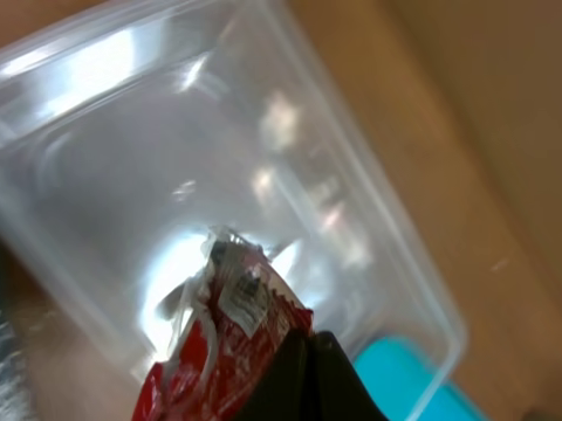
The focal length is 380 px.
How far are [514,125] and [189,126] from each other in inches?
13.53

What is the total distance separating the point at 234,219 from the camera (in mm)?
324

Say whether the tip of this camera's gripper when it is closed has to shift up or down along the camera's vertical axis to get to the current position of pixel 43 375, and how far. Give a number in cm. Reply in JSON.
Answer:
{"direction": "down", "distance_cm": 7.8}

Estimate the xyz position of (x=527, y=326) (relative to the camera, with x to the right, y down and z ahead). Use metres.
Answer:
(0.337, 0.160, 0.491)

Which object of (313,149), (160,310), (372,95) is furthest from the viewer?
(372,95)

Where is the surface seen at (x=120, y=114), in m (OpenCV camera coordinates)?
(-0.118, -0.071, 0.289)

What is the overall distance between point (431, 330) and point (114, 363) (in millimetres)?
320

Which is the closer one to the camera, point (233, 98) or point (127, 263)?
point (127, 263)

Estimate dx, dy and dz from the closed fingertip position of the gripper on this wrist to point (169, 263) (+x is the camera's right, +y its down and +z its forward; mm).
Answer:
(-93, 7, 207)

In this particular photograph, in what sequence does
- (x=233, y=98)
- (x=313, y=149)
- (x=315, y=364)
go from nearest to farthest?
(x=315, y=364)
(x=233, y=98)
(x=313, y=149)

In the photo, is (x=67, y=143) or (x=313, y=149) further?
(x=313, y=149)

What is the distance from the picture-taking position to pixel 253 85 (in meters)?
0.328

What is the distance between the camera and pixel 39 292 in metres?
0.268

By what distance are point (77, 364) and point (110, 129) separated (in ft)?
0.553

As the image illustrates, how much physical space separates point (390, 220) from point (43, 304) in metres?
0.311

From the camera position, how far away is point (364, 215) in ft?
1.262

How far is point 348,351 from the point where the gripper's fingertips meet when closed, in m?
0.292

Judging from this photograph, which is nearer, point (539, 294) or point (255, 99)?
point (255, 99)

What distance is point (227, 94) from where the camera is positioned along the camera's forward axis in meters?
0.323

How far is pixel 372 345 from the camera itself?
1.238 feet

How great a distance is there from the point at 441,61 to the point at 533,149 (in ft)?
0.465

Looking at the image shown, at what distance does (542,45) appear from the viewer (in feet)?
1.064

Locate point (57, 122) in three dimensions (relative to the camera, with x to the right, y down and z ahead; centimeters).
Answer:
(-15.2, -6.0, 27.1)

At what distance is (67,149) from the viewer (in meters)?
0.274

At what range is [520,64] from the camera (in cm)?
35.0

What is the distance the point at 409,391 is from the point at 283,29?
39.0cm

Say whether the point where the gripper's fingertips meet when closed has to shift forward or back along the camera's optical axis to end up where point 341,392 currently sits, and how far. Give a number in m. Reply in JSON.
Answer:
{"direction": "back", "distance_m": 0.033}
